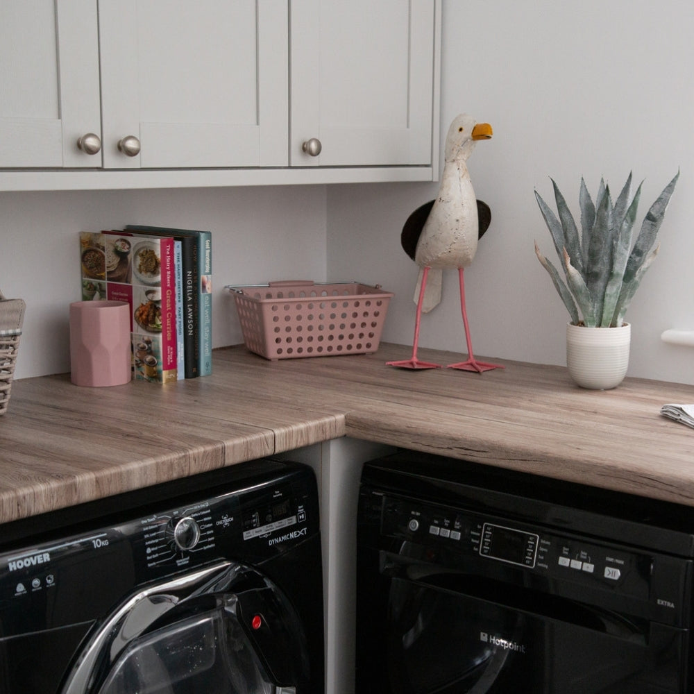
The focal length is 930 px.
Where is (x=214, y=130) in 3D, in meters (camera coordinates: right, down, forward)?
(-0.24, -0.39, 1.66)

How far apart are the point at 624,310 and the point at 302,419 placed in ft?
2.14

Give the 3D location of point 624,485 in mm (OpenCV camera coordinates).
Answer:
(372, 185, 1243)

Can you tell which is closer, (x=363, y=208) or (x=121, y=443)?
(x=121, y=443)

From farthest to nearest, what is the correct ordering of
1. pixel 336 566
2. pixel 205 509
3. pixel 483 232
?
pixel 483 232
pixel 336 566
pixel 205 509

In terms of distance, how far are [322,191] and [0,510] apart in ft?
4.58

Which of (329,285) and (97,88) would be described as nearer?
(97,88)

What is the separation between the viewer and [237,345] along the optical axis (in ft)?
7.16

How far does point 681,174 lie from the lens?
69.6 inches

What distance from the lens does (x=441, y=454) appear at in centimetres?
142

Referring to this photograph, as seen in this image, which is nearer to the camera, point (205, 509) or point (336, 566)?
point (205, 509)

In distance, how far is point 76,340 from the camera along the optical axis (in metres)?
1.75

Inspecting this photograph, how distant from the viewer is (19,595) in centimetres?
110

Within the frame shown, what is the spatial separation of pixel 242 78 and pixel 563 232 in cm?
67

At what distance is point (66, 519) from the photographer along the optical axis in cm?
125

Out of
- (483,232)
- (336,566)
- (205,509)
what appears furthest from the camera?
(483,232)

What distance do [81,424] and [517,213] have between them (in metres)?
1.03

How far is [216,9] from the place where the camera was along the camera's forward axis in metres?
1.63

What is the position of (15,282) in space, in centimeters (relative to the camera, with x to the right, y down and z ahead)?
(-63, -12, 178)

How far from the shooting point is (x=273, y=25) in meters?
1.73

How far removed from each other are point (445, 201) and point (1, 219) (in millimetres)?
850

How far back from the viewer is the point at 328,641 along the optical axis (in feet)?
5.17

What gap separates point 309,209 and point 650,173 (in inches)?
33.4
